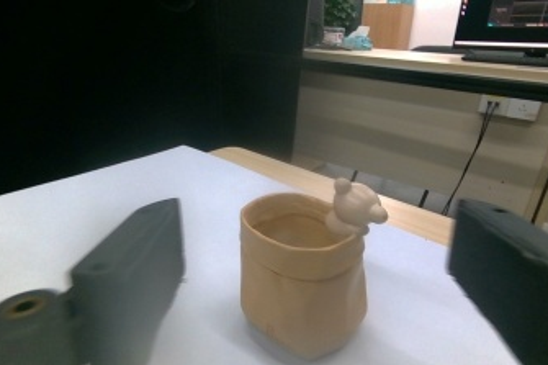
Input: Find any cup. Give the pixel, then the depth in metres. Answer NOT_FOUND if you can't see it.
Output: <303, 277>, 0.190 m
